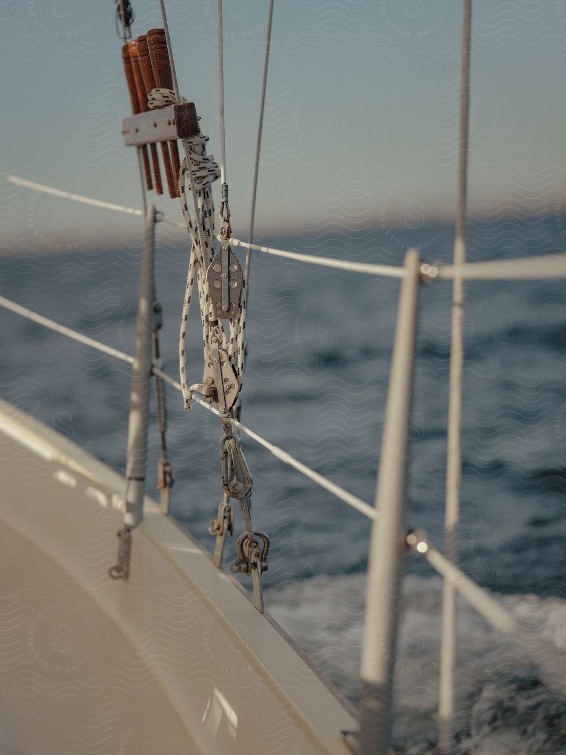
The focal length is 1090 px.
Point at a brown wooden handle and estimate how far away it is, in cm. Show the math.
Position in the image: (162, 82)
Edges: (154, 29), (179, 195)
Span in the image = √((179 − 154)² + (195 − 29)²) = 168 px
Real span ≈ 28.6 cm
Depth = focal length × real span / span in the image = 1090 × 28.6 / 168 = 185.6 cm
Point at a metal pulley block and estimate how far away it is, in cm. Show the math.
Position in the image: (220, 378)
Edges: (212, 337), (226, 414)
Span in the image = √((226 − 212)² + (414 − 337)²) = 78 px
Real span ≈ 12.7 cm
Depth = focal length × real span / span in the image = 1090 × 12.7 / 78 = 177.5 cm
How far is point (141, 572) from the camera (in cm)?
206.3
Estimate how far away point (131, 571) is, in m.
2.079
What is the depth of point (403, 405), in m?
1.354
